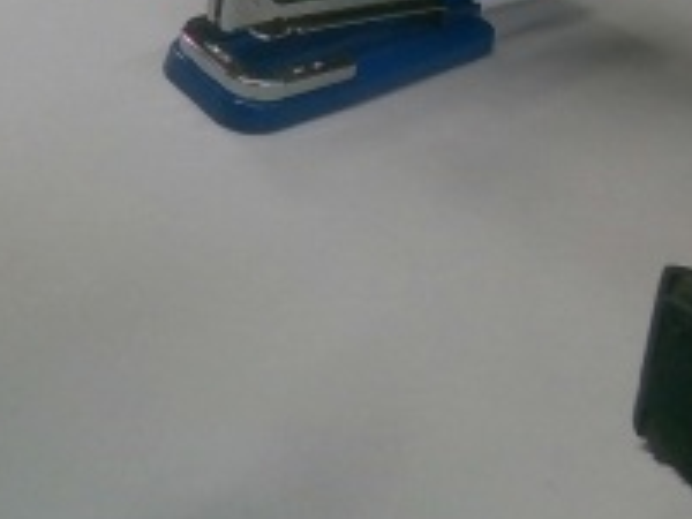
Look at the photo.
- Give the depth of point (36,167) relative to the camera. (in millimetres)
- 214 mm
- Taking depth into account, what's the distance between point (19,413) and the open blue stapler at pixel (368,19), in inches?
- 7 in
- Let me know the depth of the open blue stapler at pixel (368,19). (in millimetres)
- 276 mm
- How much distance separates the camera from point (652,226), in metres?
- 0.26 m
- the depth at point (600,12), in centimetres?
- 38 cm
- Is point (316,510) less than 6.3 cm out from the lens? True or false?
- False
